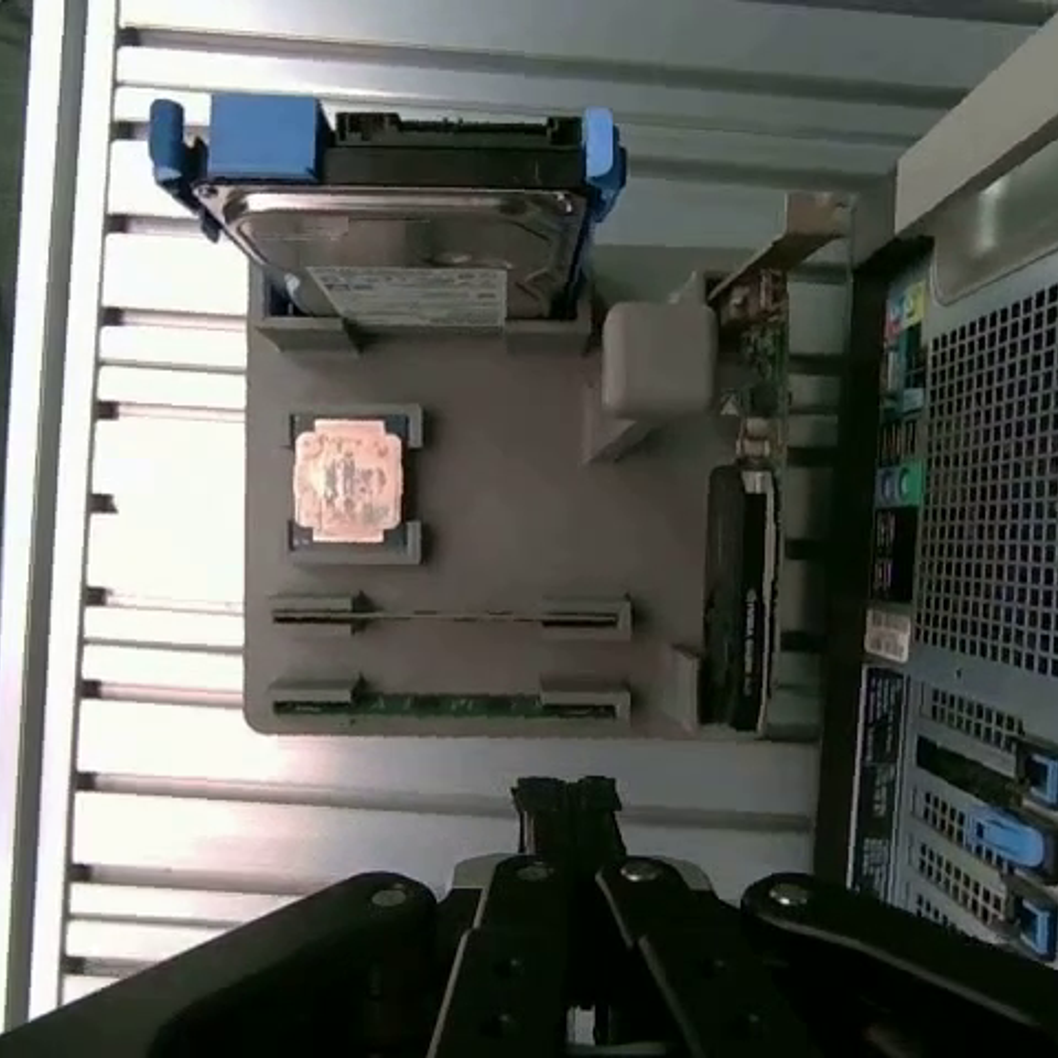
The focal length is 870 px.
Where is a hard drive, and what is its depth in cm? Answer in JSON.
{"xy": [380, 219], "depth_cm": 22.4}
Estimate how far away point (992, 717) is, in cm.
28.2
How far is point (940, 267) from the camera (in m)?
0.313
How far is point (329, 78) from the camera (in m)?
0.368
